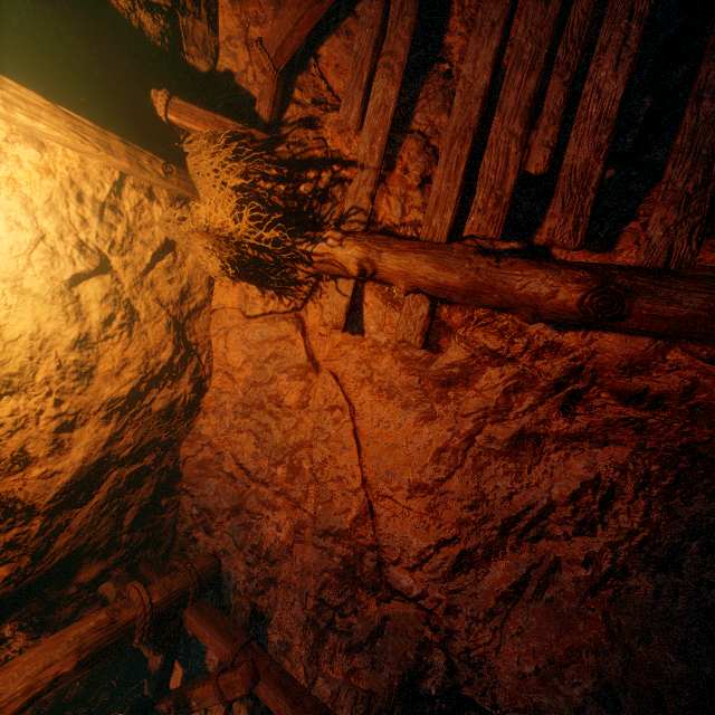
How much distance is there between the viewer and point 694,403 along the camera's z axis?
6.35 ft

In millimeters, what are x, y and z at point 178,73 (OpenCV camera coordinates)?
(-1483, -2352, 2957)

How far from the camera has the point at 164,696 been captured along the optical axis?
345 centimetres

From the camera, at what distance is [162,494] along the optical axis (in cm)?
397

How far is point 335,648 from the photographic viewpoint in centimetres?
324

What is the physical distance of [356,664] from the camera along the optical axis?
314 centimetres

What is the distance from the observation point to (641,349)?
6.56 ft

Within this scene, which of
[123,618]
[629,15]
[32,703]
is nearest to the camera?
[629,15]

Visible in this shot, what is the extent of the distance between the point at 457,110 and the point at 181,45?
2293 millimetres

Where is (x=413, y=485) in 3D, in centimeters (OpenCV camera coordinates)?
(46, 104, 289)

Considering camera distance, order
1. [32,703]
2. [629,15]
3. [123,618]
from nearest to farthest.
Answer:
[629,15], [32,703], [123,618]

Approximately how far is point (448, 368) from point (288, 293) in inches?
67.3

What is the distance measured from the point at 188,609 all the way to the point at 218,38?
522 centimetres

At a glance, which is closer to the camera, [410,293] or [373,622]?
[410,293]

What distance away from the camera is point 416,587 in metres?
2.91

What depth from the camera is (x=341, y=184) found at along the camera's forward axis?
2.95 m

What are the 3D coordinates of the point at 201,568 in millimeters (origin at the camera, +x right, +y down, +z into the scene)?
(-1583, 2139, 3631)

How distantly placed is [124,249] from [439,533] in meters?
3.40

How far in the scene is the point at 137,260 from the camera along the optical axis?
3.02 metres

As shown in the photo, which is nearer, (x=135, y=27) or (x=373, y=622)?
(x=135, y=27)

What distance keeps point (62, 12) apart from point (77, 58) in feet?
0.76

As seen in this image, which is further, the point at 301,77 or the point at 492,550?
the point at 301,77

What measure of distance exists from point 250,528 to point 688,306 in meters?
4.03
